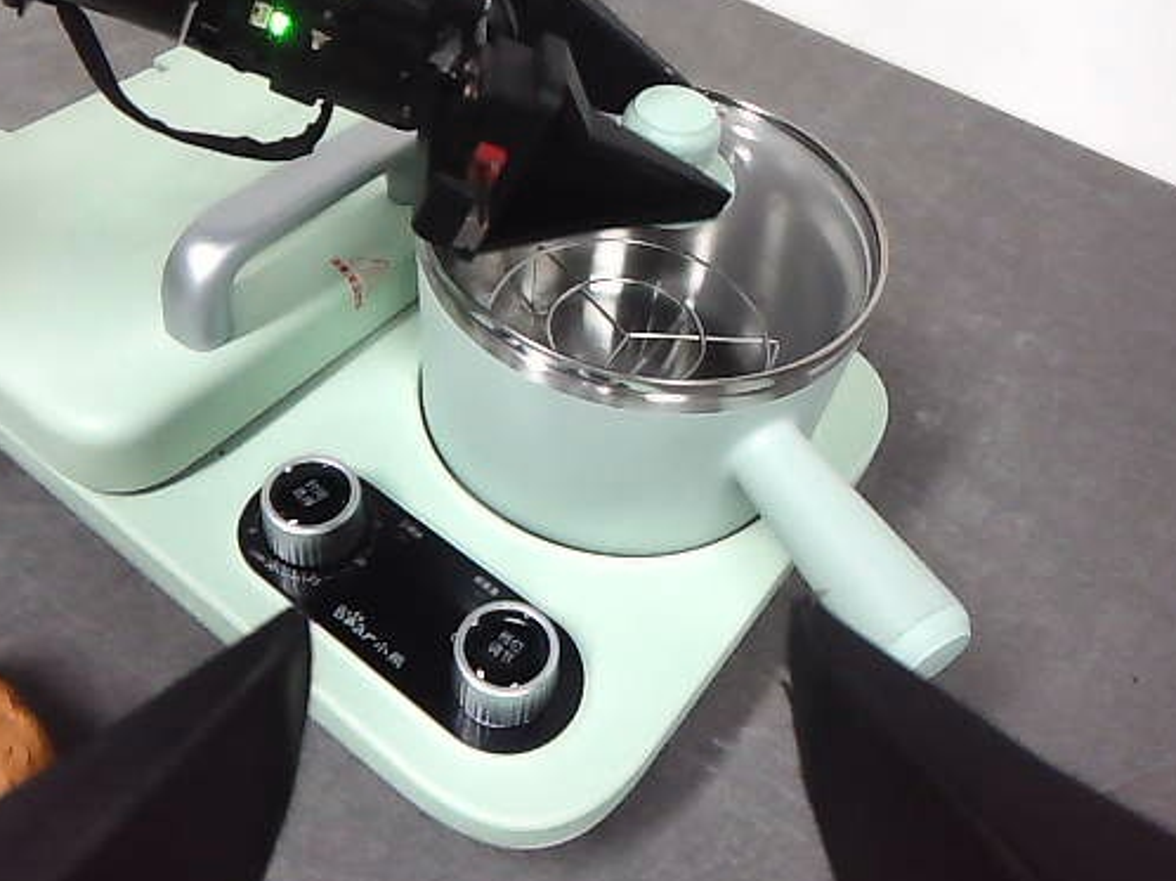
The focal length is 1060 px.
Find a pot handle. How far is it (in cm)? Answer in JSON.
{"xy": [863, 570], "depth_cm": 30.3}
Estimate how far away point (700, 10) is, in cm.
74.9
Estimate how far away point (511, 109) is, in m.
0.280
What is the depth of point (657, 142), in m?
0.322
